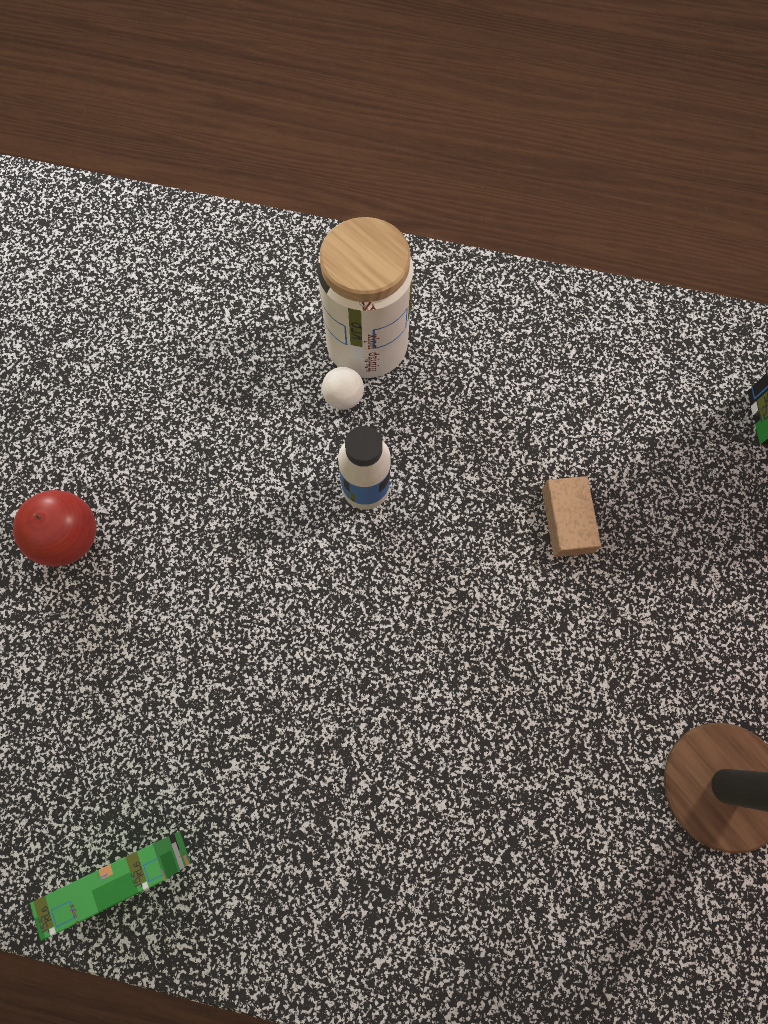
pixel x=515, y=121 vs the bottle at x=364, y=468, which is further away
Pixel x=515, y=121.
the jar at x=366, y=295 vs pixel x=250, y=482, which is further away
Pixel x=250, y=482.
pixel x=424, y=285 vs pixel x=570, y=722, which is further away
Pixel x=424, y=285.
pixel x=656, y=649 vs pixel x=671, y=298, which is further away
Pixel x=671, y=298.
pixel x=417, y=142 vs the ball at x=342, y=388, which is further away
Pixel x=417, y=142.
